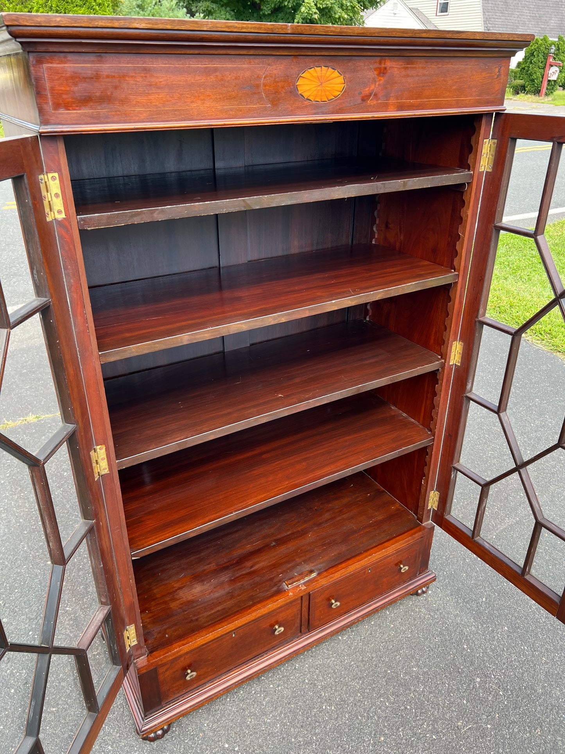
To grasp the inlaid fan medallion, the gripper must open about 0.10 m.
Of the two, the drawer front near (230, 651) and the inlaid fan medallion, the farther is the drawer front.
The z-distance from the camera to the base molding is 2.20 m.
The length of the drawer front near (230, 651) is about 0.45 m.
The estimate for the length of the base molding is 0.95 m.
